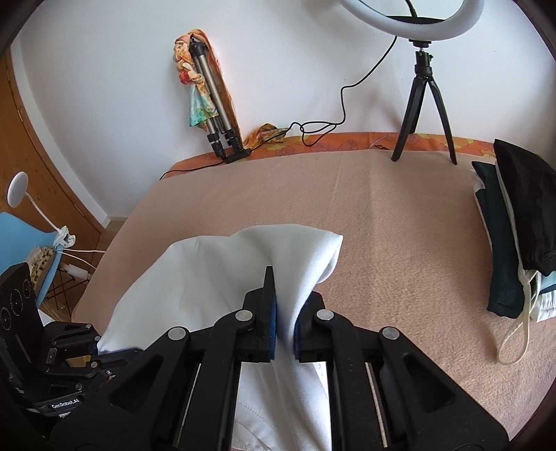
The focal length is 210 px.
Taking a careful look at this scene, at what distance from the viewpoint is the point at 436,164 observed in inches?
12.01

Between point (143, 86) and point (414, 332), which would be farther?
point (143, 86)

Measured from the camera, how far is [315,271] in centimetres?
11.0

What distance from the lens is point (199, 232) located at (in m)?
0.36

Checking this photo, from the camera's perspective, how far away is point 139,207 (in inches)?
20.75

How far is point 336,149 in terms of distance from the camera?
1.360ft

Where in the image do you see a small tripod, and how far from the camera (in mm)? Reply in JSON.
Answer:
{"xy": [415, 100], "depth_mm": 260}

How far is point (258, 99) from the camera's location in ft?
1.45

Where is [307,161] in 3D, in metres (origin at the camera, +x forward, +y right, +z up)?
(0.403, 0.055, 0.117)

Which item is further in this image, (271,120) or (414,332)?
(271,120)

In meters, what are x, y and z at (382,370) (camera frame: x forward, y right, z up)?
(0.054, 0.035, -0.051)

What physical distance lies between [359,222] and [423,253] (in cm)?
9.7

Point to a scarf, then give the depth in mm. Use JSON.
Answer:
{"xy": [208, 104], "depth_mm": 408}

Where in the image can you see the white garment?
[208,277]

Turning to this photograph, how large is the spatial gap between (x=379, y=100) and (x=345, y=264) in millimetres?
363

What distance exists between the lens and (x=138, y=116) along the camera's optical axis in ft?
1.79

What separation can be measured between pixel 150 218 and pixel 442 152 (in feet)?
2.19

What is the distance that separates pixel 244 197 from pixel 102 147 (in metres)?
0.87

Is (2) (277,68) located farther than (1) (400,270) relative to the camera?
Yes

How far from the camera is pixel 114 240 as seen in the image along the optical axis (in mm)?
453
